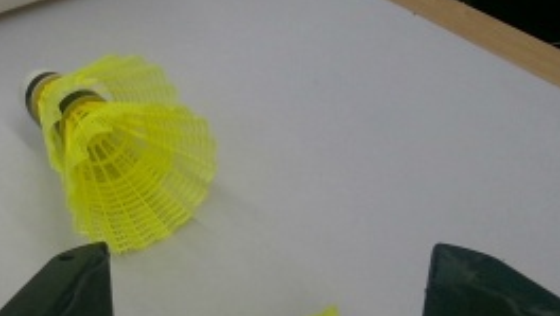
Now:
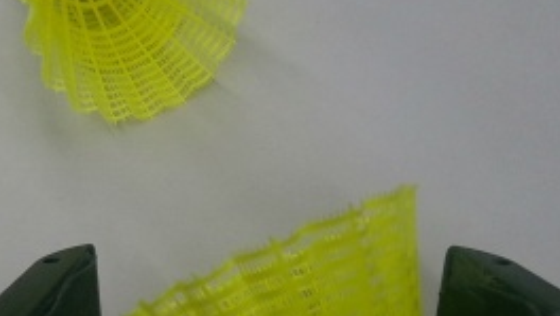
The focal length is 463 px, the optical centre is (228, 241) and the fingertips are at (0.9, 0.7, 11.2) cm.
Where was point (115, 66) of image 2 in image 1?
[117, 209]
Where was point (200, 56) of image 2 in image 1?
[182, 200]
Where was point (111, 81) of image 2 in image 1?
[115, 221]
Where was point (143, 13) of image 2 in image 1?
[138, 169]
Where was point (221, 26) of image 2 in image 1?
[198, 181]
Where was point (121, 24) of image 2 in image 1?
[122, 177]
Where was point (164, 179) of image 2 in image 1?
[158, 296]
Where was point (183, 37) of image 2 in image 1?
[169, 186]
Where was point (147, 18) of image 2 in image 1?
[141, 172]
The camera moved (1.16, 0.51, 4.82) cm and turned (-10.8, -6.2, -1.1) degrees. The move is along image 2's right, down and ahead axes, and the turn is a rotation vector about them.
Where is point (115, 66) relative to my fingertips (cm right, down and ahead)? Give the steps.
Same point in image 1: (117, 209)
Lens distortion: small
Without the rotation = (117, 209) rotated by (10.8, 6.2, 1.1) degrees = (168, 119)
Shift in x = 168 − 115 = 53 px
Pixels from centre = 168 − 228 = -60 px
Depth = (focal length × move right − pixels from centre × move ahead) ÷ shift = (463 × 1.16 − (-60) × 4.82) ÷ 53 = (537.08 − (-289.2)) ÷ 53 = 826.28 ÷ 53 = 15.6 cm
Right of the camera = (x − centre x) × depth ÷ focal length = (115 − 228) × 15.6 ÷ 463 = -3.8 cm
Down from the camera = (y − centre y) × depth ÷ focal length = (66 − 241) × 15.6 ÷ 463 = -5.9 cm
Offset = (right, down, depth) − fingertips = (-3.8, -5.9, 15.6) − (0.9, 0.7, 11.2) = (-4.7, -6.6, 4.4) cm
Between the fingers? no
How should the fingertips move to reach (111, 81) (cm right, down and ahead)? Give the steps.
Same point in image 1: (115, 221)
Lens distortion: small
Without the rotation = (115, 221) rotated by (10.8, 6.2, 1.1) degrees = (166, 131)
Shift in x = 166 − 111 = 55 px
Pixels from centre = 166 − 228 = -62 px
Depth = (focal length × move right − pixels from centre × move ahead) ÷ shift = (463 × 1.16 − (-62) × 4.82) ÷ 55 = (537.08 − (-298.84)) ÷ 55 = 835.92 ÷ 55 = 15.2 cm
Right of the camera = (x − centre x) × depth ÷ focal length = (111 − 228) × 15.2 ÷ 463 = -3.8 cm
Down from the camera = (y − centre y) × depth ÷ focal length = (81 − 241) × 15.2 ÷ 463 = -5.3 cm
Offset = (right, down, depth) − fingertips = (-3.8, -5.3, 15.2) − (0.9, 0.7, 11.2) = (-4.7, -6.0, 4.0) cm
Between the fingers? no
